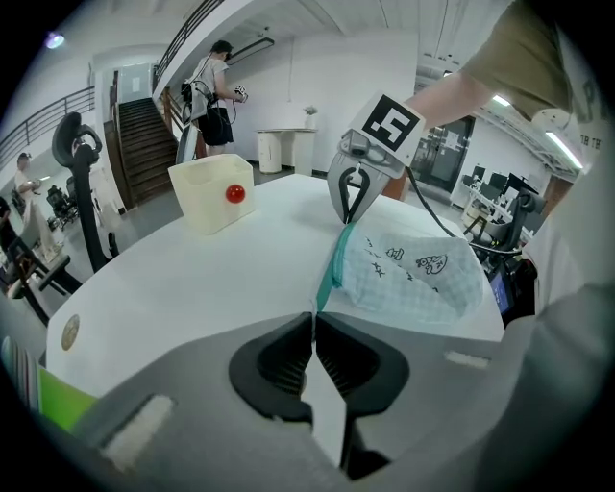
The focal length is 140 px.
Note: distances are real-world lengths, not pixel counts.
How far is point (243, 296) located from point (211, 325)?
0.042m

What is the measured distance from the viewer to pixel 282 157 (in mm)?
2613

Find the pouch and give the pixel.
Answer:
(412, 273)

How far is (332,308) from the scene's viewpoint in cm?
13.7

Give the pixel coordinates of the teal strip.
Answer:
[334, 267]

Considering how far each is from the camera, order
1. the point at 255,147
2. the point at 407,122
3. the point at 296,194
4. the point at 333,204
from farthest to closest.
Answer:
the point at 255,147, the point at 296,194, the point at 333,204, the point at 407,122

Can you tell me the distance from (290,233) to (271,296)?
112mm

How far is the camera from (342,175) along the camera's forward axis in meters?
0.210

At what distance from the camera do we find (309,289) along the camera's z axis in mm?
151

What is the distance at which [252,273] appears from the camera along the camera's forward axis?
0.529ft

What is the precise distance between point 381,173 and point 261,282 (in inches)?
8.67

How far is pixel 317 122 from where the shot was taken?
197.1cm

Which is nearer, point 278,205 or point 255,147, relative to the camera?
point 278,205

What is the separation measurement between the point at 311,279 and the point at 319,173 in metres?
2.635

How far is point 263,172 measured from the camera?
8.084 ft

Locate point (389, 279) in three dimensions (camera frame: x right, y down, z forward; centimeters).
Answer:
(8.2, 3.9, 13.6)

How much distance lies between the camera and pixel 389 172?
0.603 ft

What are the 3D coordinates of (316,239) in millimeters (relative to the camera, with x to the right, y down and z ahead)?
(10, -3, 221)

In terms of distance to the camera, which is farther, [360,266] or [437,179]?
[437,179]
